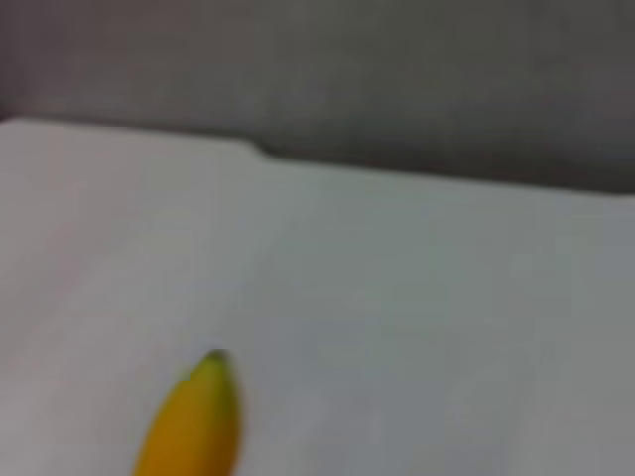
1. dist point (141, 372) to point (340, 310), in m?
0.140 m
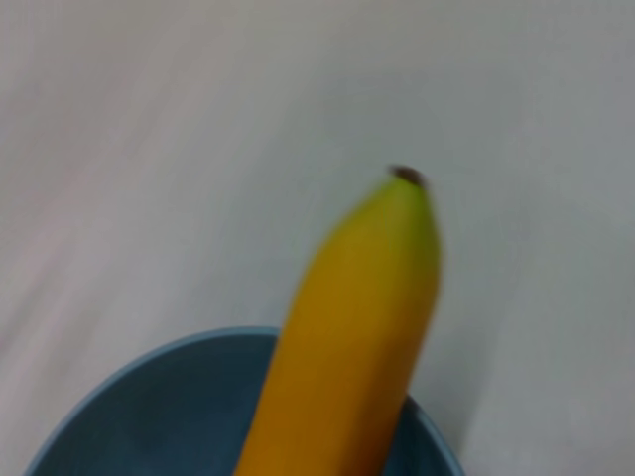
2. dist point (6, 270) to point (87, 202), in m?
0.058 m
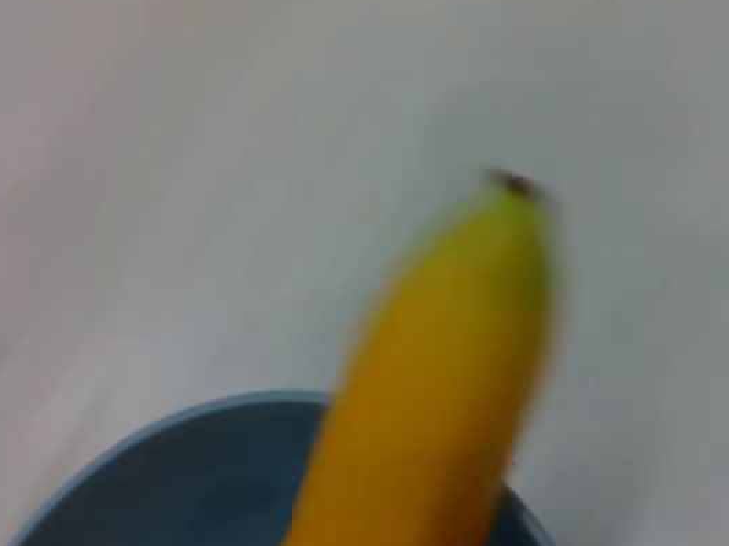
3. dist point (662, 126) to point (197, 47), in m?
0.270 m
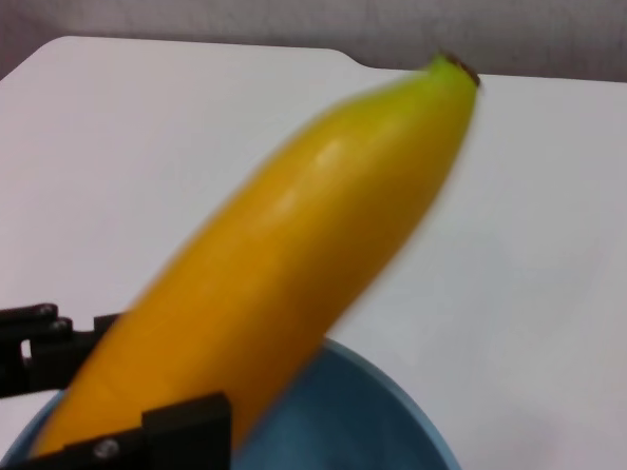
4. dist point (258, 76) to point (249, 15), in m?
0.069 m
